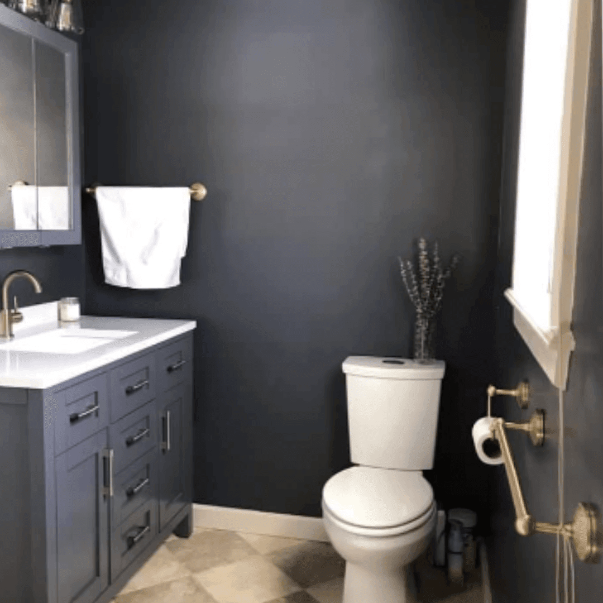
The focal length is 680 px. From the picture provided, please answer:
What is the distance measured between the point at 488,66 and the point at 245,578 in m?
2.05

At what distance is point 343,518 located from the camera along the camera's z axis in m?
1.99

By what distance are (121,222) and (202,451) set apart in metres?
1.00

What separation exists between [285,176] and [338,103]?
1.12 ft

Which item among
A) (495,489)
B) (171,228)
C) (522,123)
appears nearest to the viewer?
(522,123)

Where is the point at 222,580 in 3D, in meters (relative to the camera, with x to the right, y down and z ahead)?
(-0.28, 0.99, 2.42)

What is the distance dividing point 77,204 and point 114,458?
3.28 feet

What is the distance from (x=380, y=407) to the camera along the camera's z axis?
2.42 m

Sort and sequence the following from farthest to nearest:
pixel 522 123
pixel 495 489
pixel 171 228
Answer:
pixel 171 228
pixel 495 489
pixel 522 123

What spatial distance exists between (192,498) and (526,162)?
1.88 m

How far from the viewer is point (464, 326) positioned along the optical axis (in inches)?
101

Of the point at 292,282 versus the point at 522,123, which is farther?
the point at 292,282

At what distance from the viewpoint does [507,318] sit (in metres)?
2.01

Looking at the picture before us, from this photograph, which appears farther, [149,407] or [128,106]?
[128,106]

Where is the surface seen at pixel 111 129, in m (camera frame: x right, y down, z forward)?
(-0.79, -0.71, 2.81)

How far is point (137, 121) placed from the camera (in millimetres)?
2787

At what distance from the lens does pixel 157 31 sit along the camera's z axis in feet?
8.95

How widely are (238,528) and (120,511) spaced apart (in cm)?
78

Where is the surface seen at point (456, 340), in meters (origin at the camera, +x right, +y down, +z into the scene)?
(0.59, 0.15, 2.58)

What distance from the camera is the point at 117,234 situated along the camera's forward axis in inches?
105

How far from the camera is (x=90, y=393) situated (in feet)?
6.38

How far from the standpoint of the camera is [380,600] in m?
2.10
